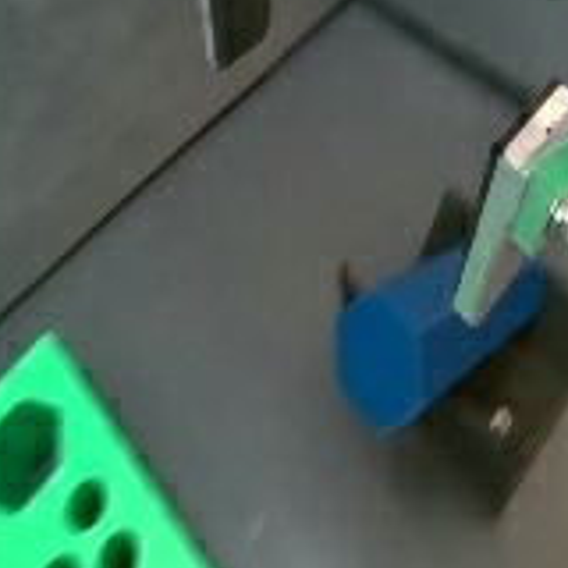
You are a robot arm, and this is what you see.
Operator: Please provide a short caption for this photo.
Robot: Gripper at a hexagonal peg near a holed board
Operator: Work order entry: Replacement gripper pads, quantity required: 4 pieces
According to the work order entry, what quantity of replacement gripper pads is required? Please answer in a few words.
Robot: 4 pieces
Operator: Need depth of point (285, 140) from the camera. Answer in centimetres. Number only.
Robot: 47.3
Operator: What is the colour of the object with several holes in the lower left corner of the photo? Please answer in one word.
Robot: Green
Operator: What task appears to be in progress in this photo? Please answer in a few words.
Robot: Picking up or inserting a peg
